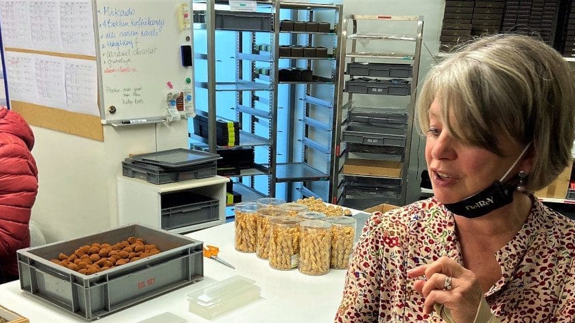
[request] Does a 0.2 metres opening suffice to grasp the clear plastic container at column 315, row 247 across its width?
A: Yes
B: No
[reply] A
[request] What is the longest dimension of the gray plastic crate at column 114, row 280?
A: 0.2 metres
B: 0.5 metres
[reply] B
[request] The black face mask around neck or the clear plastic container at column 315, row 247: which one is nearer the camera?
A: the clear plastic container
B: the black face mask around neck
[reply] B
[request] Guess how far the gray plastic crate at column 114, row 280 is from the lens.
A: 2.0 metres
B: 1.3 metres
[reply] A
